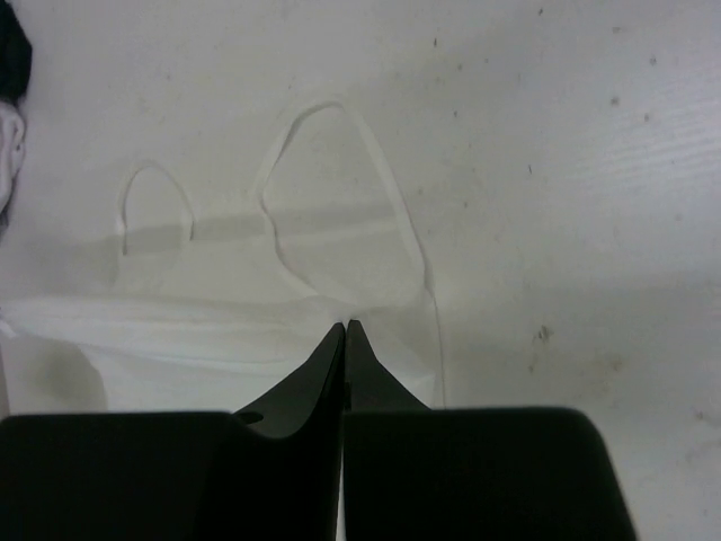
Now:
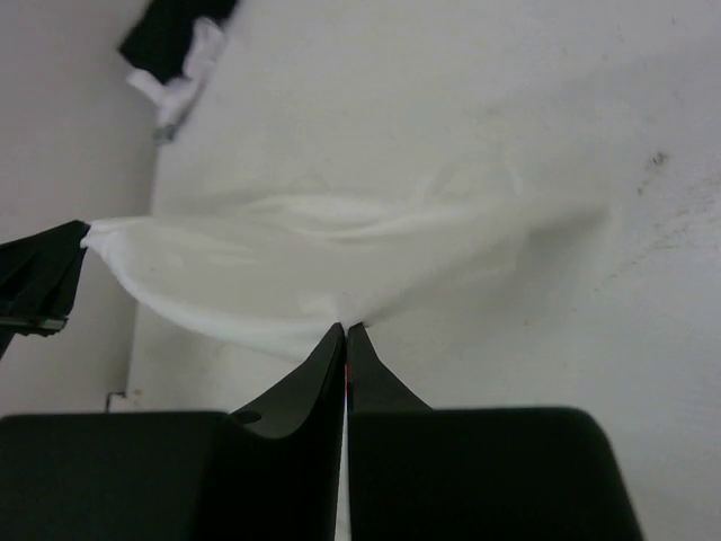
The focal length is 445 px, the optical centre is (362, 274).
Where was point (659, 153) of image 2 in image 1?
[545, 329]
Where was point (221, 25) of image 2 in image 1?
[17, 104]
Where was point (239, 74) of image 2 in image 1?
[57, 169]
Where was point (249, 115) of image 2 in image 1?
[83, 224]
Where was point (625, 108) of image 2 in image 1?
[501, 271]
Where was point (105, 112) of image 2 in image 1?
out of view
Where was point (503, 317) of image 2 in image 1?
hidden
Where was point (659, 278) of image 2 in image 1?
hidden
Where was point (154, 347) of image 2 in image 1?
hidden
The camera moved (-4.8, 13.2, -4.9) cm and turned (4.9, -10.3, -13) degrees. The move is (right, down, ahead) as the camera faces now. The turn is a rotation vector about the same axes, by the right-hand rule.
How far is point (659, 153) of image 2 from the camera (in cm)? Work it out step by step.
In image 1: (545, 329)
Lens distortion: small
Corrected for the turn = (545, 329) rotated by (-4.9, 10.3, 13) degrees = (627, 430)
Shift in y = 430 − 153 = 277 px
Pixels from centre = 430 − 274 = 156 px
Depth = (focal length × move down − pixels from centre × move ahead) ÷ shift = (445 × 13.2 − 156 × (-4.9)) ÷ 277 = (5874 − (-764.4)) ÷ 277 = 6638.4 ÷ 277 = 24.0 cm
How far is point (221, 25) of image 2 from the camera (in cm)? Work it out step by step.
In image 1: (17, 104)
Lens distortion: small
Corrected for the turn = (17, 104) rotated by (-4.9, 10.3, 13) degrees = (173, 106)
Shift in y = 106 − 25 = 81 px
Pixels from centre = 106 − 274 = -168 px
Depth = (focal length × move down − pixels from centre × move ahead) ÷ shift = (445 × 13.2 − (-168) × (-4.9)) ÷ 81 = (5874 − 823.2) ÷ 81 = 5050.8 ÷ 81 = 62.4 cm
